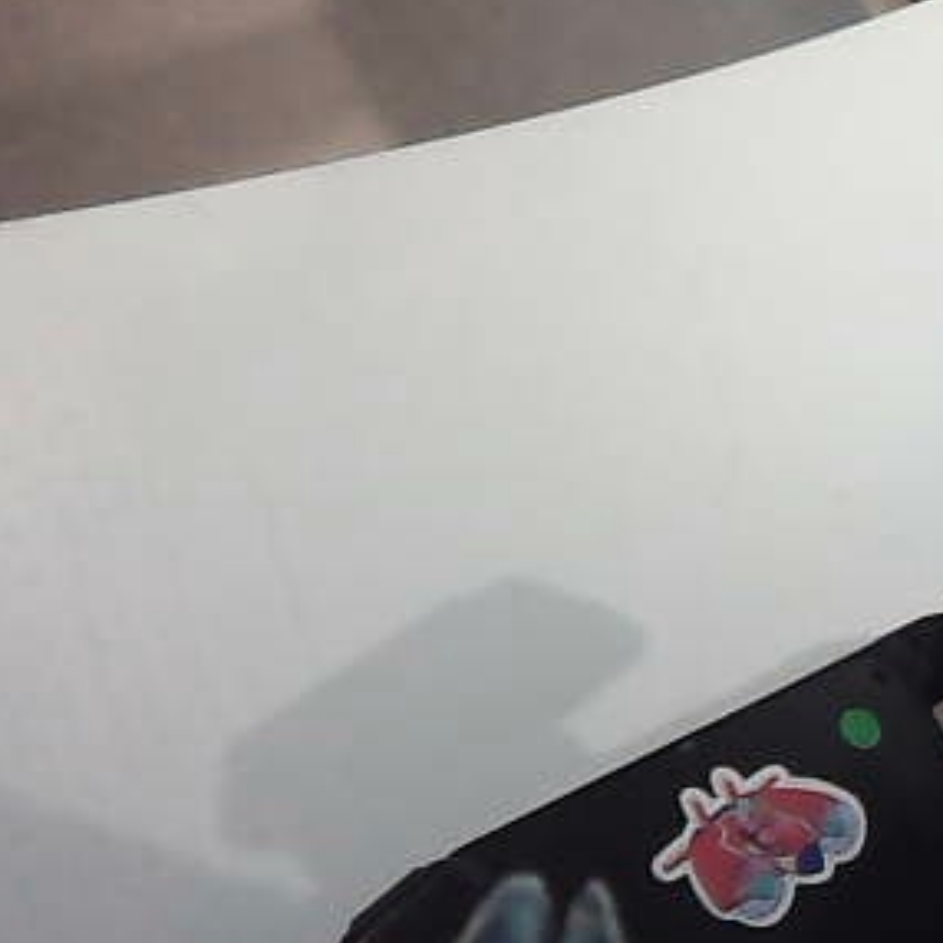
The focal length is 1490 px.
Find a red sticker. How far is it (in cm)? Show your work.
Position in the image: (760, 835)
Opposite edges: (682, 814), (829, 873)
Span in pixels = √((829 - 682)² + (873 - 814)²) = 158 px
True span ≈ 3.5 cm
Depth = focal length × true span / span in pixels = 1490 × 3.5 / 158 = 33.0 cm
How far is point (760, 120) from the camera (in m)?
0.50
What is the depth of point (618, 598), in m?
0.39
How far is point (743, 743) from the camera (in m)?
0.35
